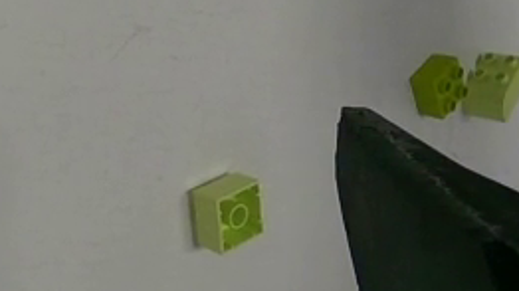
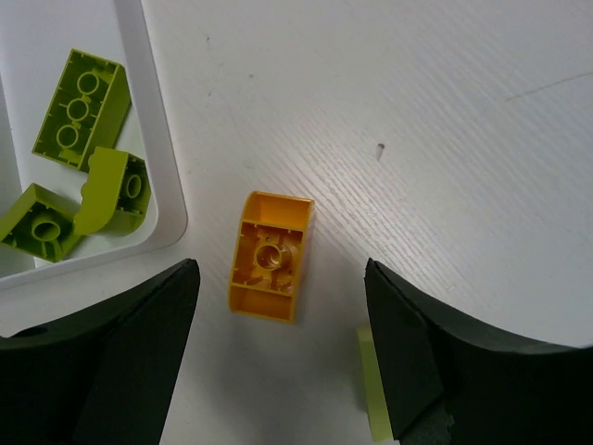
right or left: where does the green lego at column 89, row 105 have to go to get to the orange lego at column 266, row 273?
right
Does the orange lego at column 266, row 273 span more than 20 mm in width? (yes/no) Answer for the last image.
yes
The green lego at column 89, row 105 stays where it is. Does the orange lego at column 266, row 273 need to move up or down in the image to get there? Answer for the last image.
up
